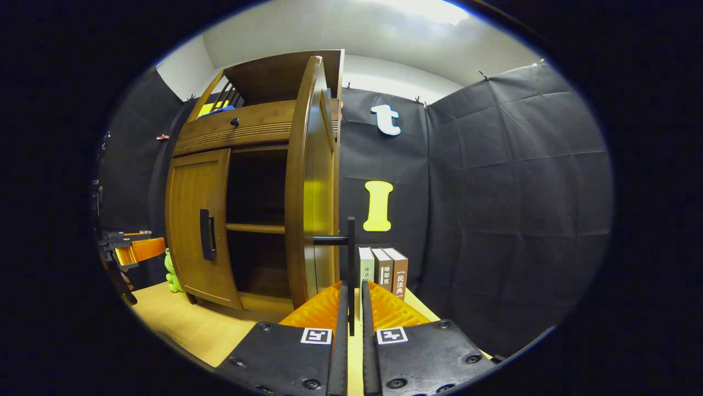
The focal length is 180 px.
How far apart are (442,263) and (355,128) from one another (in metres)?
1.084

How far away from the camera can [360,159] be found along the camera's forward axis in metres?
1.008

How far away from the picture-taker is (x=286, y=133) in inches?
15.22

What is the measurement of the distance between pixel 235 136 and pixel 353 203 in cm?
74.1

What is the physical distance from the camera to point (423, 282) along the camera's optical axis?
3.360 feet

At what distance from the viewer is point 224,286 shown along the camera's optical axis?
345 millimetres

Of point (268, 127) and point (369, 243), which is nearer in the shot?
point (268, 127)

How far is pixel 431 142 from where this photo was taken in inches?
42.45

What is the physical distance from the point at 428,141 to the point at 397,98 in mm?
473

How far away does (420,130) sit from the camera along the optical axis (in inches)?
43.60

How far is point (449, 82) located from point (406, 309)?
2953 mm

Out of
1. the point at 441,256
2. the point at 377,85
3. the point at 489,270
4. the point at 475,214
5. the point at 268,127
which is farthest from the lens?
the point at 377,85

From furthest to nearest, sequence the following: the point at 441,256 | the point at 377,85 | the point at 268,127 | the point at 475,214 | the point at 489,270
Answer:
the point at 377,85 → the point at 441,256 → the point at 475,214 → the point at 489,270 → the point at 268,127

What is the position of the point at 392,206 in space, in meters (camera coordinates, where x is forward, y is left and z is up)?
(1.039, -0.245, -0.031)

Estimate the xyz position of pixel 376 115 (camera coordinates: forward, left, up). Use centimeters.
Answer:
(105.2, -16.3, 65.9)

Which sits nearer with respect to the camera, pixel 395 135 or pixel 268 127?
pixel 268 127

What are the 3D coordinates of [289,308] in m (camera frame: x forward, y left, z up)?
(0.383, 0.174, -0.334)

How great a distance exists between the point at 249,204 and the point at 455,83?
306.4 centimetres

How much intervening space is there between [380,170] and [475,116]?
28.07 inches

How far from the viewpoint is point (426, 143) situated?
1.103 meters

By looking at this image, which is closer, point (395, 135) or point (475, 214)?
point (475, 214)

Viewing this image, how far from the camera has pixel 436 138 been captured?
103.4cm

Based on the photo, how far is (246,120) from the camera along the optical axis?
379 millimetres
